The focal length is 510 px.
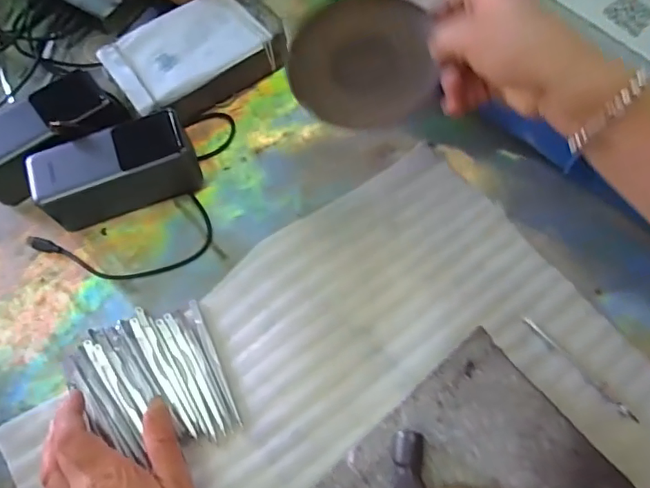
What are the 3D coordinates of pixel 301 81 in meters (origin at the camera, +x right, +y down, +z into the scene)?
(-0.017, -0.122, 0.389)

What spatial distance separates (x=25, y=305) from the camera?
425 millimetres

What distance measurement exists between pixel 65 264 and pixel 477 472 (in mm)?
367

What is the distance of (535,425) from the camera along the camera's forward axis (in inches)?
12.63

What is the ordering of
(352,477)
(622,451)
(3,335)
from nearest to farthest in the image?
(352,477) < (622,451) < (3,335)

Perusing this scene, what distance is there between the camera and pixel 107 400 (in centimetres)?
37.9

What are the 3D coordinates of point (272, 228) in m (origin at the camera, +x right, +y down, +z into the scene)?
(-0.046, -0.013, 0.448)

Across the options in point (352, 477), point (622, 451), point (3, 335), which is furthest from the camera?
point (3, 335)

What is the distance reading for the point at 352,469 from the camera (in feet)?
1.027

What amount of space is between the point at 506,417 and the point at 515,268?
5.63 inches

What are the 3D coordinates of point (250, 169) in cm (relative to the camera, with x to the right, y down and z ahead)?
(-6.9, -6.8, 47.5)

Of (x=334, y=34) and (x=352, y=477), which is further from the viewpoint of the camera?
(x=334, y=34)

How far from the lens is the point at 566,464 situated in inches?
12.35

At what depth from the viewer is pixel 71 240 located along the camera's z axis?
448 mm

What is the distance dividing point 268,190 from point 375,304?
14.5 centimetres

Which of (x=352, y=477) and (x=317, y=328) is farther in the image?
(x=317, y=328)

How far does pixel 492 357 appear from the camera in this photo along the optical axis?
13.42 inches

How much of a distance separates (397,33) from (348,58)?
0.133 ft

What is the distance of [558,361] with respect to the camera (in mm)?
391

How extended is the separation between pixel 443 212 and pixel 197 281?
8.66 inches

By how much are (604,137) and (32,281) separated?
44.9 centimetres

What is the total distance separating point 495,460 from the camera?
0.314 metres

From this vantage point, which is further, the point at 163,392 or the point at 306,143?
the point at 306,143
